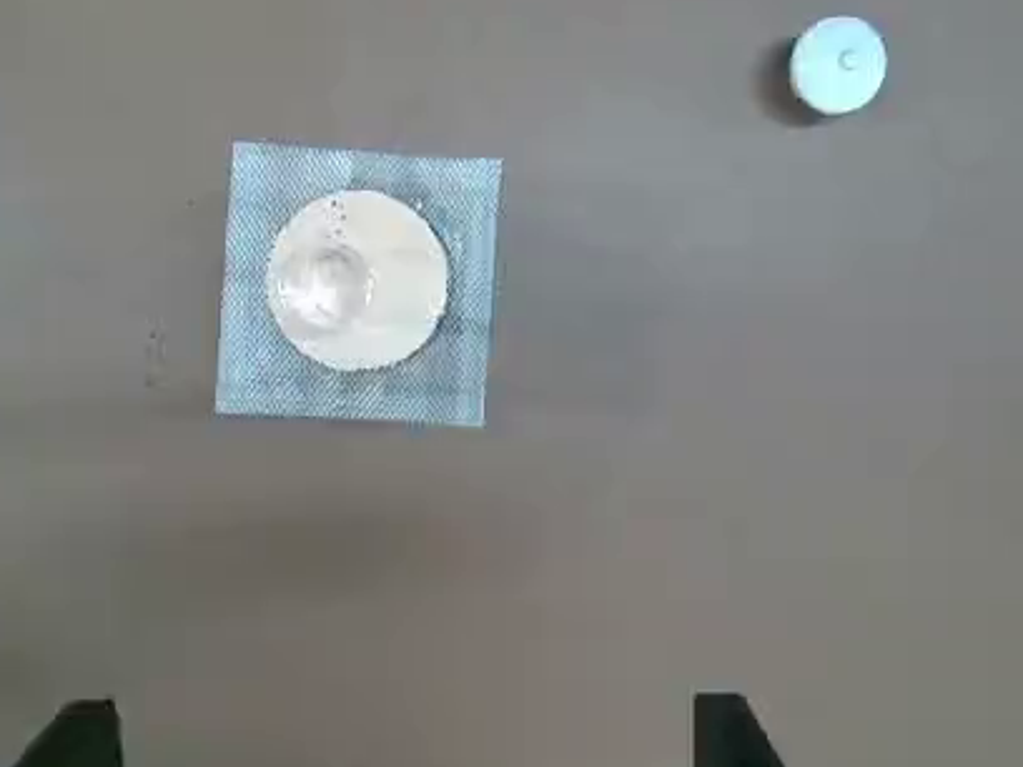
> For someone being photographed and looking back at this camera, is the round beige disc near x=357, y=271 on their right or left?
right
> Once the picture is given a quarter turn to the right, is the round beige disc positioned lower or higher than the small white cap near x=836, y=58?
higher
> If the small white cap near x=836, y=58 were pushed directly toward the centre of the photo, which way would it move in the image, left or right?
left
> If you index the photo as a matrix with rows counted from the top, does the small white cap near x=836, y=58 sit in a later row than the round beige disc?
no
